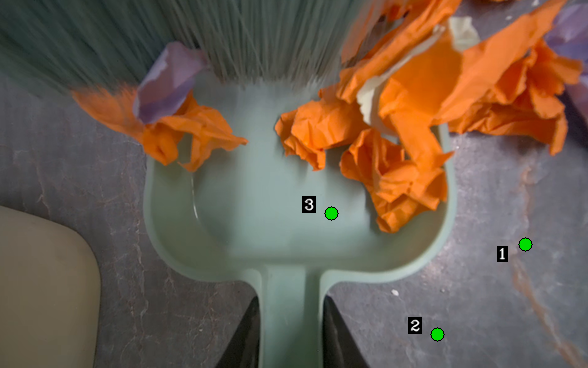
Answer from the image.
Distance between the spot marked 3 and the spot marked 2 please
0.085 m
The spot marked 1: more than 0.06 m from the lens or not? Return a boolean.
true
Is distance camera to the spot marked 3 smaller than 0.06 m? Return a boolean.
false
